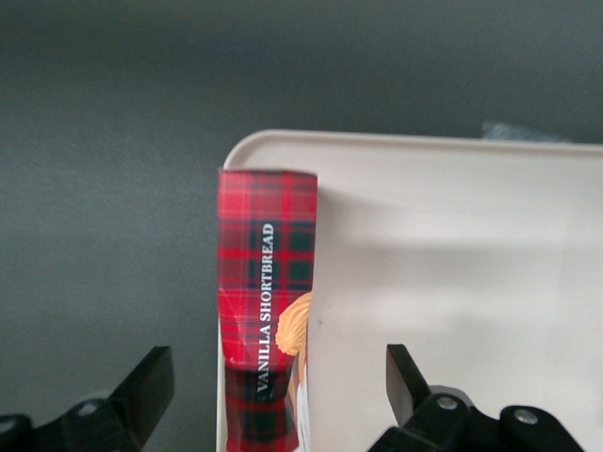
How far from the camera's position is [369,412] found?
10.36 inches

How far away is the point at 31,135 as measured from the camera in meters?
0.244

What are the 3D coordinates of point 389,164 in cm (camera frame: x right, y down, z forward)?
(5.9, -4.6, 25.2)

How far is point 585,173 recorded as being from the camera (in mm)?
260

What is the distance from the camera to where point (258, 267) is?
0.484 feet

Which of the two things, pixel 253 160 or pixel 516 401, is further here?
pixel 516 401

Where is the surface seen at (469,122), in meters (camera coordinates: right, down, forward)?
(0.117, -0.076, 0.257)

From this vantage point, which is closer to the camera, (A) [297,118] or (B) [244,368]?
(B) [244,368]

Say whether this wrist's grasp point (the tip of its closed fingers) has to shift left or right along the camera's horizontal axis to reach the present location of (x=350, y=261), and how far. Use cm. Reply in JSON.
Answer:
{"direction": "right", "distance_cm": 4.5}

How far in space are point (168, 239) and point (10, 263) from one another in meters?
0.108

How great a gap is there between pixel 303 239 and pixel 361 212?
11.3 cm

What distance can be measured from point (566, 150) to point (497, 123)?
5.0cm

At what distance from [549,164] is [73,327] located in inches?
13.97

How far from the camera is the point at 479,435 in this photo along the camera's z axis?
0.097m

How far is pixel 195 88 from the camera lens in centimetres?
24.7

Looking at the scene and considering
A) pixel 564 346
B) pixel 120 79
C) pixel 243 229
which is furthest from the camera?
pixel 564 346

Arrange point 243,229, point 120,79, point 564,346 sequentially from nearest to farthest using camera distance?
1. point 243,229
2. point 120,79
3. point 564,346

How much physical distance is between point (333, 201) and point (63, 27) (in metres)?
0.213

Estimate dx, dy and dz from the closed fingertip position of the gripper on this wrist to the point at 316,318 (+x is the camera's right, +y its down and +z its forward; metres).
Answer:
(0.021, 0.009, 0.093)

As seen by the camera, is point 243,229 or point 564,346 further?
point 564,346

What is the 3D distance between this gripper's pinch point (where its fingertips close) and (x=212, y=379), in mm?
123

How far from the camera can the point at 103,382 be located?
0.257 meters

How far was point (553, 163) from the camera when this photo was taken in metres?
0.258

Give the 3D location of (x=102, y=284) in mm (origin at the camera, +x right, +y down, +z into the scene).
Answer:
(-140, 37, 252)

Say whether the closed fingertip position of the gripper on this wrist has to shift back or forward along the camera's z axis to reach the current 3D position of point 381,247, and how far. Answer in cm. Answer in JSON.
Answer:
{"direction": "forward", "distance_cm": 9.2}

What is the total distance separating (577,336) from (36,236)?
391 millimetres

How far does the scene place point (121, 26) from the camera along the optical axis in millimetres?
242
